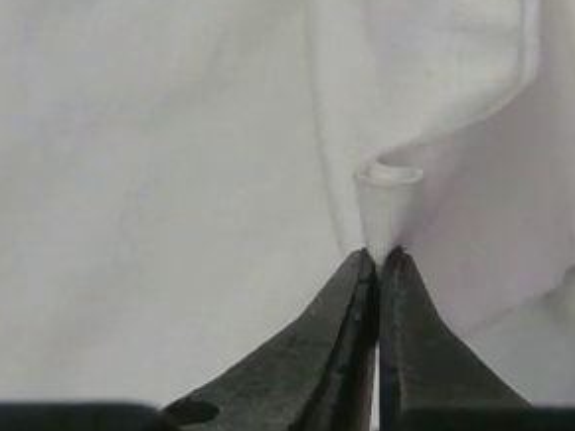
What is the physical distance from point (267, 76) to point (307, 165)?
0.107 ft

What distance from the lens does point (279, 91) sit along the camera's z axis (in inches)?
10.30

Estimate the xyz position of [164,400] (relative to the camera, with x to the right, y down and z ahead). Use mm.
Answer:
(-40, 61, 270)

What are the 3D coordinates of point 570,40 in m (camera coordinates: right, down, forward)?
(0.090, -0.056, 0.236)

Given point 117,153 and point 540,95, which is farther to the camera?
point 117,153

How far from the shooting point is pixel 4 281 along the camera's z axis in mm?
276

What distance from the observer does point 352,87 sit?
22.7cm

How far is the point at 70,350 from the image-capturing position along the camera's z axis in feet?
0.898

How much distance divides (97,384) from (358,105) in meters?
0.130

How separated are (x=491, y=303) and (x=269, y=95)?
0.099m

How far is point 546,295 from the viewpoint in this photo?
25.3cm

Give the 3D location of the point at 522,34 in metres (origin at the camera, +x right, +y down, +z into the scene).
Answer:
(0.069, -0.053, 0.219)

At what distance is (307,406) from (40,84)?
21.9 cm

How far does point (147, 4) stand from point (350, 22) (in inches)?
2.95

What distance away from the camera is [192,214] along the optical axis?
0.876ft

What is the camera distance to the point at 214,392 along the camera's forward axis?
86mm

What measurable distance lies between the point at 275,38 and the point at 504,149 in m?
0.086

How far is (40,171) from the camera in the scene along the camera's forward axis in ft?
0.895

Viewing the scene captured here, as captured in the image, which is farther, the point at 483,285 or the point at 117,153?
the point at 117,153

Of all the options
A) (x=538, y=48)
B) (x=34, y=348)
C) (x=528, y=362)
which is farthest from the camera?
(x=34, y=348)

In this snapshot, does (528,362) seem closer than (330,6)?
No

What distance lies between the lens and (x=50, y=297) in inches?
10.79

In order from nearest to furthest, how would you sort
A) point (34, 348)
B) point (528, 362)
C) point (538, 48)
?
point (538, 48)
point (528, 362)
point (34, 348)
